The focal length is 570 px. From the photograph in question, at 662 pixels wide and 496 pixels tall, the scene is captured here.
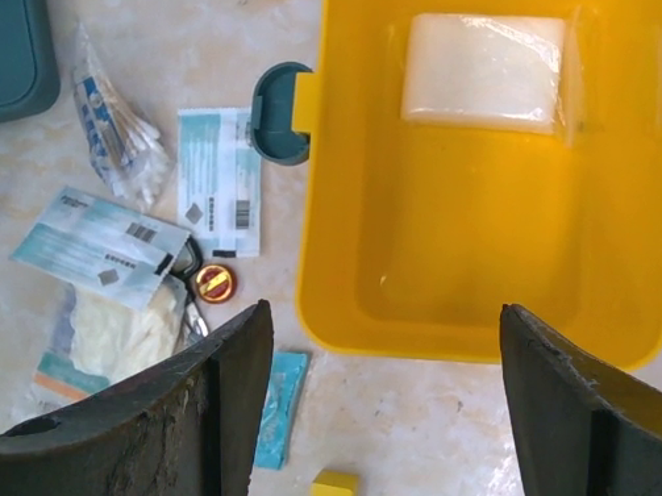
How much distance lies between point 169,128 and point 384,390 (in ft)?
0.747

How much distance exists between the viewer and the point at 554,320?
0.340m

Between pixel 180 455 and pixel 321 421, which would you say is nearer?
pixel 180 455

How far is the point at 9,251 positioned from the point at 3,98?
0.108 metres

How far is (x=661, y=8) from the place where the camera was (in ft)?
0.770

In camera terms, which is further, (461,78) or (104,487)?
(461,78)

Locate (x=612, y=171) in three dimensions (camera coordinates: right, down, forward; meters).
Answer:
(0.158, -0.043, 0.302)

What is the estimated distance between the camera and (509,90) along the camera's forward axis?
330mm

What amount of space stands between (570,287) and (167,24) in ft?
1.067

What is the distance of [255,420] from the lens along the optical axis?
13.4 cm

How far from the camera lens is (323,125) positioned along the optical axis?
0.259 meters

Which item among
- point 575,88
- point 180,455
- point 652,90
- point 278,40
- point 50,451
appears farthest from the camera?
point 278,40

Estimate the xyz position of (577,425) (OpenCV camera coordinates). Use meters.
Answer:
(0.038, 0.027, 0.084)

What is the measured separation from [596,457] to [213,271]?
32.5 cm

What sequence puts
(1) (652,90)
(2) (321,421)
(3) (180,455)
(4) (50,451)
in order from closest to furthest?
(4) (50,451), (3) (180,455), (1) (652,90), (2) (321,421)

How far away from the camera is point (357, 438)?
1.187 ft

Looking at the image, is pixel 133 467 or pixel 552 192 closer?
pixel 133 467

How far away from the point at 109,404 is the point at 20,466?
36 mm

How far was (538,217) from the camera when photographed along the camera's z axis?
347 millimetres

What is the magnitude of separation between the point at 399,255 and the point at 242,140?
13.0 centimetres

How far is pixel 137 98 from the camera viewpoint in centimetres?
40.8

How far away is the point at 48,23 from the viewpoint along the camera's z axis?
16.52 inches

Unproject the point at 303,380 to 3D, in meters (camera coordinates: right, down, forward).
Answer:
(-0.016, 0.084, 0.368)
